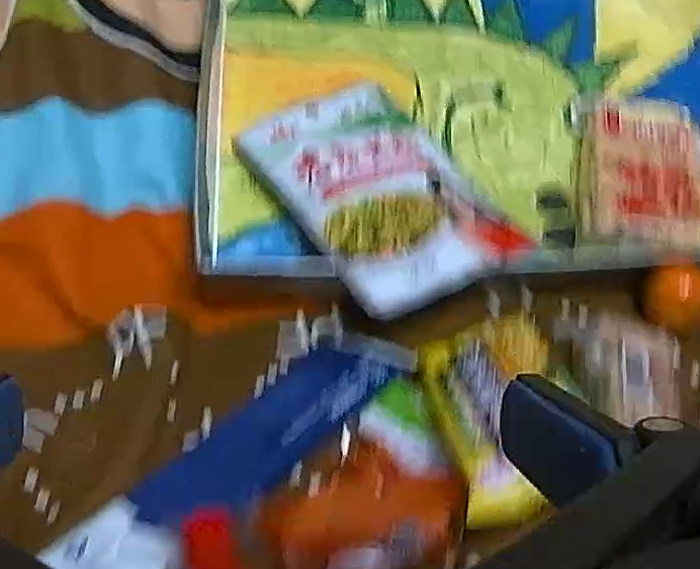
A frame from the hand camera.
[request] Find a blue packet and give the pixel. (Use 'unknown' if it's out of view.)
[reply] (x=298, y=408)
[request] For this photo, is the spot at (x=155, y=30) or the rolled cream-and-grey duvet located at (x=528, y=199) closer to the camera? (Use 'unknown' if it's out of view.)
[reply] unknown
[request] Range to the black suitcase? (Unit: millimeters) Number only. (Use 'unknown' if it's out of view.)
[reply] unknown
[request] Now find how far the spot at (x=594, y=553) is from the orange-red wrapper located at (x=359, y=519). (Unit: millimeters) Number only. (Use 'unknown' if it's out of view.)
[reply] 183
[request] Give me the range from the camera to the spot at (x=132, y=164). (Unit: millimeters) Number only.
[reply] 379
